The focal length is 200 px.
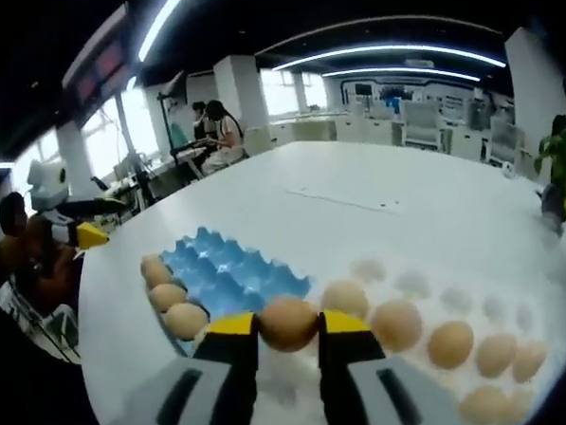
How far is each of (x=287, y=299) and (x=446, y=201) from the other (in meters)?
0.402

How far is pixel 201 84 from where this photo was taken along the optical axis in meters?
3.770

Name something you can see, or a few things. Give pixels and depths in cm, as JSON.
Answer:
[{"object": "white tray", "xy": [414, 285], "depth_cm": 15.5}, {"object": "brown egg", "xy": [288, 323], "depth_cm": 9.8}]

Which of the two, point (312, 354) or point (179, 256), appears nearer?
point (312, 354)

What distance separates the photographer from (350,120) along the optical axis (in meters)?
2.284

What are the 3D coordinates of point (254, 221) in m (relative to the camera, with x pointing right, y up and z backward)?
(-0.054, -0.017, -0.378)

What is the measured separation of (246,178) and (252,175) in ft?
0.095

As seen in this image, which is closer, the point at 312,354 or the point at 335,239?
the point at 312,354

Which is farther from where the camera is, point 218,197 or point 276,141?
point 276,141

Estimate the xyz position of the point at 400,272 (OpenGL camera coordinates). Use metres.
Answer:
(0.122, -0.062, -0.174)

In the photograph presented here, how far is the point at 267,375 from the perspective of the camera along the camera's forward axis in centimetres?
11.1

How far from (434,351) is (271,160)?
2.597 feet

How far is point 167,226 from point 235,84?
408.6cm

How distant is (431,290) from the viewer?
0.463 feet

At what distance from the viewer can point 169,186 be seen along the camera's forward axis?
6.437ft

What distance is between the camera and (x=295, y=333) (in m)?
0.095

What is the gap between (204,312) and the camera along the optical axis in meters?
0.167

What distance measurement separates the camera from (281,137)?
3.183 meters
